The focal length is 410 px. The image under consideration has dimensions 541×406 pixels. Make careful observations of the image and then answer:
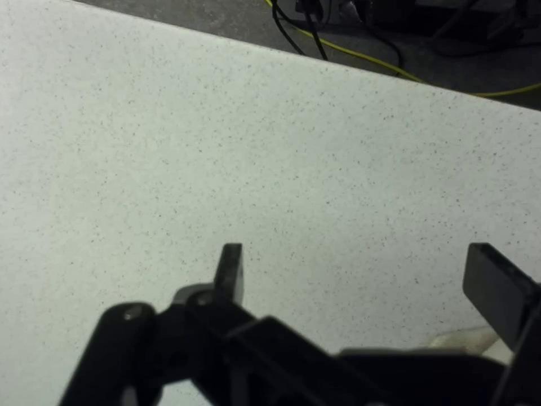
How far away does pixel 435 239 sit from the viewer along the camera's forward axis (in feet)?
1.122

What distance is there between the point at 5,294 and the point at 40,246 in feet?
0.264

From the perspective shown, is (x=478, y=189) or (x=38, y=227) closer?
(x=478, y=189)

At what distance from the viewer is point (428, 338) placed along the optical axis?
14.19 inches

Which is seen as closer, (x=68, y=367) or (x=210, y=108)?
(x=210, y=108)

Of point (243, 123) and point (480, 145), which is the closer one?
point (480, 145)

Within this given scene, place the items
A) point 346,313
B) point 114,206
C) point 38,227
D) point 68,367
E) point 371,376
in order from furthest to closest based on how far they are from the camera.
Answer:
1. point 68,367
2. point 38,227
3. point 114,206
4. point 346,313
5. point 371,376

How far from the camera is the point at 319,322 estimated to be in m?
0.381

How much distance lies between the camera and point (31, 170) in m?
0.421

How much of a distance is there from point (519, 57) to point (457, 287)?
0.945 m

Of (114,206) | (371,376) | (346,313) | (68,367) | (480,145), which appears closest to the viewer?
(371,376)

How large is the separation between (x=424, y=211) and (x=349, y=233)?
6.4 cm

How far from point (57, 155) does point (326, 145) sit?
265 mm

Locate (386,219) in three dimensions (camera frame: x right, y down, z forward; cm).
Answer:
(9.8, 1.4, 34.8)

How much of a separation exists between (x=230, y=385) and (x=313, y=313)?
29.0 cm

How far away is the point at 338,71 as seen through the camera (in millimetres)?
332

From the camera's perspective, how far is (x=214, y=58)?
35.2 centimetres

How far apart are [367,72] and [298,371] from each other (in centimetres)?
29.1

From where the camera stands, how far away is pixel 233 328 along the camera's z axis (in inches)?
3.84

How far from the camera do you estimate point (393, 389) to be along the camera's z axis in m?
0.081

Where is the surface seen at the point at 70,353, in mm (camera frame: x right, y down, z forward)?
(-221, 166, 458)

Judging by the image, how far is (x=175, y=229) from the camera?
39.8 cm

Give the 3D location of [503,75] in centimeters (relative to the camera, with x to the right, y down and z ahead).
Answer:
(59.4, -32.5, 105.4)
